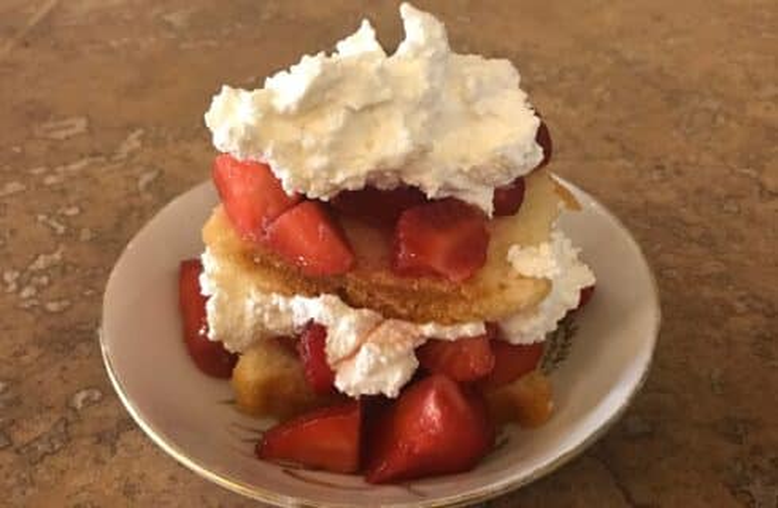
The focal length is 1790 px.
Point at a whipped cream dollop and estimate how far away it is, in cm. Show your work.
Position in the image: (378, 335)
Opposite edges: (210, 332), (591, 284)
Size in the image = √((591 - 210)² + (332 - 284)²) = 384 px
Physical size ≈ 9.0 cm
Distance from the camera = focal length × physical size / size in the image = 1790 × 9.0 / 384 = 42.0 cm
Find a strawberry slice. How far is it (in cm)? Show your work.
Position in the image: (429, 432)
Opposite edges: (367, 462), (485, 407)
Size in the image = √((485 - 367)² + (462 - 407)²) = 130 px
Physical size ≈ 2.9 cm
Distance from the camera = focal length × physical size / size in the image = 1790 × 2.9 / 130 = 39.9 cm
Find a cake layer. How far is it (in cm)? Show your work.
Position in the image: (397, 288)
Opposite edges: (229, 272), (546, 281)
Size in the image = √((546 - 229)² + (281 - 272)²) = 317 px
Physical size ≈ 7.4 cm
Distance from the camera = focal length × physical size / size in the image = 1790 × 7.4 / 317 = 41.8 cm
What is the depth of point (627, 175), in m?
0.54
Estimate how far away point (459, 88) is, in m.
0.42
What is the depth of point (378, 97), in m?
0.41
